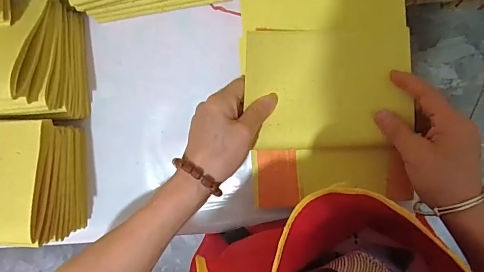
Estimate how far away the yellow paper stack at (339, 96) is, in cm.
34.1
